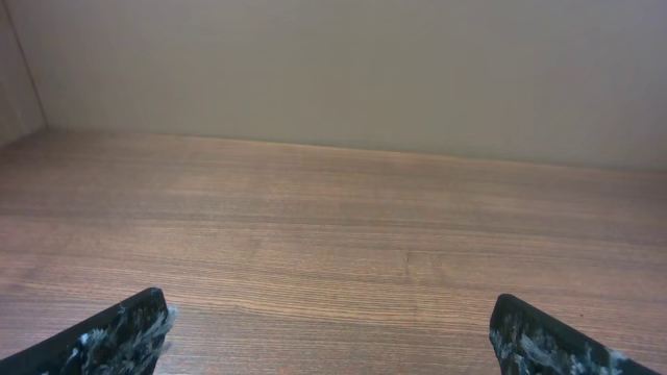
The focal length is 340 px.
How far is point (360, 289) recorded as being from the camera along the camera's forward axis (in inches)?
13.00

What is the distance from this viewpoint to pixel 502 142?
2.031 ft

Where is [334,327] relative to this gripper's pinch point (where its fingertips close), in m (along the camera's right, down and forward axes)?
(0.001, 0.086, 0.195)

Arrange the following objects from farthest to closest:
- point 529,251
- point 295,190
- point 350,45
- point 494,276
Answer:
point 350,45
point 295,190
point 529,251
point 494,276

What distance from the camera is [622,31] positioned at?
518 millimetres

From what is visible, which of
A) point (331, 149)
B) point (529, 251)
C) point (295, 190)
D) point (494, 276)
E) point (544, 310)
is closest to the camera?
point (544, 310)

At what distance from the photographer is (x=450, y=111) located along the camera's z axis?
0.595 metres

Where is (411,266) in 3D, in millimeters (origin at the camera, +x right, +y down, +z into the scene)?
(82, 83, 364)

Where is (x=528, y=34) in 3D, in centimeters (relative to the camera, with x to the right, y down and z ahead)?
(30.5, -24.2, 52.6)

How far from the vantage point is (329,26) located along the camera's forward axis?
1.748ft

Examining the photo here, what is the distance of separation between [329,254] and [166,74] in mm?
443

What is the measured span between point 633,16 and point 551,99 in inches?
5.88

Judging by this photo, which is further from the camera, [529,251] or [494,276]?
[529,251]

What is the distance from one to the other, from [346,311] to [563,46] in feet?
1.767

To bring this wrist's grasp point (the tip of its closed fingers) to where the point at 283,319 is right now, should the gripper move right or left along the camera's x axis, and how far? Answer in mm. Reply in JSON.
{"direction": "left", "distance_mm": 43}

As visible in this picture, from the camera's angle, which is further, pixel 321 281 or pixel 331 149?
pixel 331 149

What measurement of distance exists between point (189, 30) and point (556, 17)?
0.575 meters

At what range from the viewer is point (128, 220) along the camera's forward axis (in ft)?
1.303

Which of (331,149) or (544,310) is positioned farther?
(331,149)

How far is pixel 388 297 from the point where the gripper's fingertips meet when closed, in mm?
245

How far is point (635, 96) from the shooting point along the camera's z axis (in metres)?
0.567

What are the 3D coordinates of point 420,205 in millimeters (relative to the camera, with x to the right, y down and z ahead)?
(120, 24, 471)

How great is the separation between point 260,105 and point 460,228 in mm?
394

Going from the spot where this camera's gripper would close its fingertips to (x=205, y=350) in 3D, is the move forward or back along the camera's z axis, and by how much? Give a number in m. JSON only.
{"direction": "forward", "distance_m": 0.168}

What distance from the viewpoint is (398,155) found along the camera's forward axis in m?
0.615

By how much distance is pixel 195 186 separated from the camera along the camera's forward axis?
1.552 ft

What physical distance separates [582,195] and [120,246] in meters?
0.648
